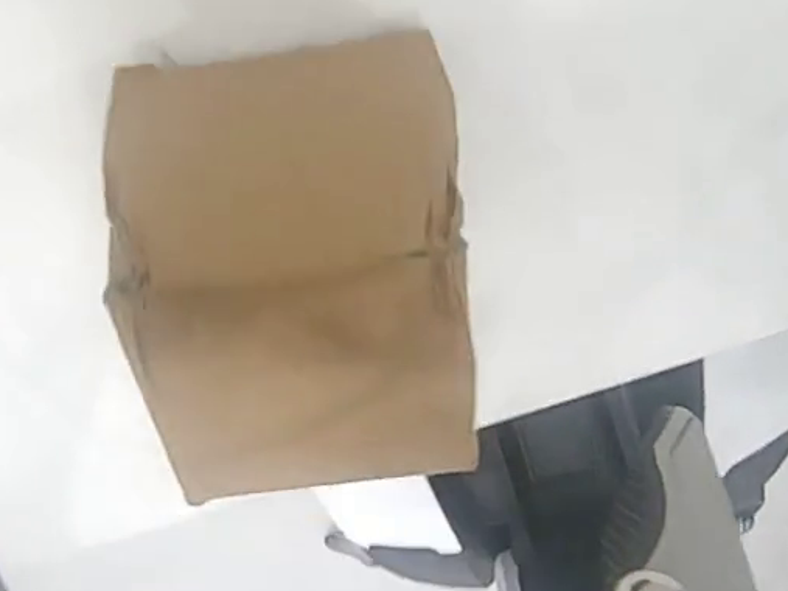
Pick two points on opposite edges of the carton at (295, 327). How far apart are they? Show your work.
True size ≈ 10.4 cm
Endpoints: (260, 55), (317, 487)
Size in the image = sqrt((317 - 260)^2 + (487 - 55)^2) = 436 px
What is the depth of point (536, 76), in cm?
20.4
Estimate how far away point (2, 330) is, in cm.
25.6
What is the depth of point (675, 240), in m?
0.250
